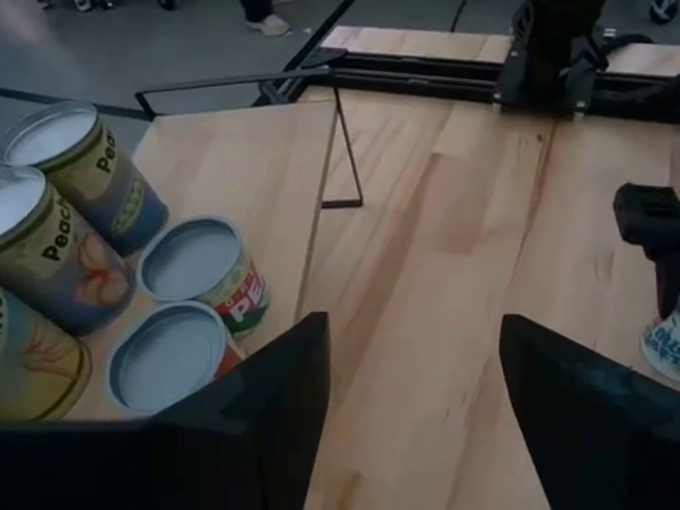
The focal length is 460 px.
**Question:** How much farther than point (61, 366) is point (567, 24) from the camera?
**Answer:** 21.6 centimetres

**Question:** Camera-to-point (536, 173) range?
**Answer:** 54.4 centimetres

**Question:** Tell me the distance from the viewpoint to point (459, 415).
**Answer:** 38.9 centimetres

